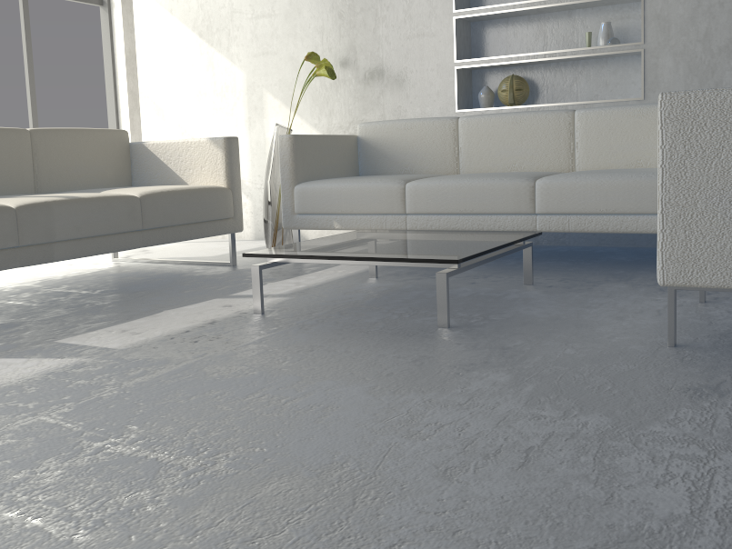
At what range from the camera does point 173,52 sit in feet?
16.4

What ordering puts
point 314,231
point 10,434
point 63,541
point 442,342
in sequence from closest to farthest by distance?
point 63,541, point 10,434, point 442,342, point 314,231

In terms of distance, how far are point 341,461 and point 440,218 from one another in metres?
2.19

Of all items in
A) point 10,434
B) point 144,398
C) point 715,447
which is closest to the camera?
point 715,447

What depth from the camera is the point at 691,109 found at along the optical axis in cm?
175

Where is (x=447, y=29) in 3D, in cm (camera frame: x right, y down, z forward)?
(42, -126, 411)

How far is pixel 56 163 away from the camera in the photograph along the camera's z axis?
11.5 feet

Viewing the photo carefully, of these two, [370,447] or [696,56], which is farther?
[696,56]

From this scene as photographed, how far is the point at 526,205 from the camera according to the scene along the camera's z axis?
10.4 feet

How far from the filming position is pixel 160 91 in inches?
201

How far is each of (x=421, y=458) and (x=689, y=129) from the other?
994 mm

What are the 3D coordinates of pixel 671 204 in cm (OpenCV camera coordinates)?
(68, -16, 181)

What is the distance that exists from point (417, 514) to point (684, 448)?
48 cm

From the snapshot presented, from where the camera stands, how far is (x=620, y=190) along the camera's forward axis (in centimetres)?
299

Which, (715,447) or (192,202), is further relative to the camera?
(192,202)

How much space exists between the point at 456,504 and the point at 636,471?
0.95ft

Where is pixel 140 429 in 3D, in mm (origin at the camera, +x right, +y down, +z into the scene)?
(-410, 282, 1476)

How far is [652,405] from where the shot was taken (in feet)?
4.91

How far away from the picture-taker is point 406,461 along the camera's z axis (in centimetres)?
128

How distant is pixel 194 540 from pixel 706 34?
10.9ft

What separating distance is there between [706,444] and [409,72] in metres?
3.25

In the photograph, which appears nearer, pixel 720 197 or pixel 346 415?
pixel 346 415

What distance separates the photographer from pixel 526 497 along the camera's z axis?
3.70 feet
